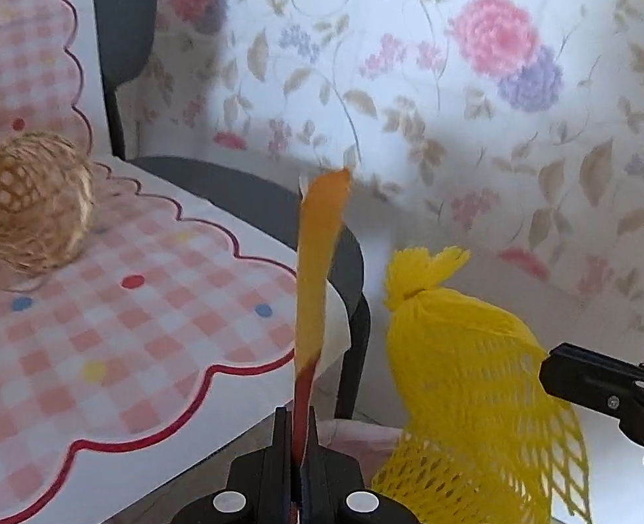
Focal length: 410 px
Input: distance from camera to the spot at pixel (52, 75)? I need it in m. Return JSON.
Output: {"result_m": 0.344}
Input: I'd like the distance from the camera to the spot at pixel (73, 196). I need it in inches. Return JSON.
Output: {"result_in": 9.8}
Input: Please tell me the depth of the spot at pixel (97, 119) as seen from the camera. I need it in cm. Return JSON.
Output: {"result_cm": 40.5}
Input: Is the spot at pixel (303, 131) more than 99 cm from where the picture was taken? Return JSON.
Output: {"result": false}
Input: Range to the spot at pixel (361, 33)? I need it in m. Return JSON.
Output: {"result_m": 0.491}
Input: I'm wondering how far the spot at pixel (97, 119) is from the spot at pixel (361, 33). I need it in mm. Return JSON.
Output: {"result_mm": 353}
